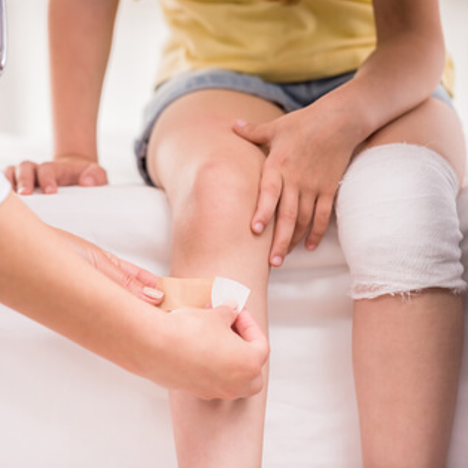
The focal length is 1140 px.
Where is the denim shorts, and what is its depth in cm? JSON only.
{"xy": [239, 84], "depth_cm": 112.9}
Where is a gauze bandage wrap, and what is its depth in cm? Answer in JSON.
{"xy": [400, 222], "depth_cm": 90.7}
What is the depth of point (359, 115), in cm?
97.0
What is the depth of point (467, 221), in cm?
96.1
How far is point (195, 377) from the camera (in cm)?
80.1
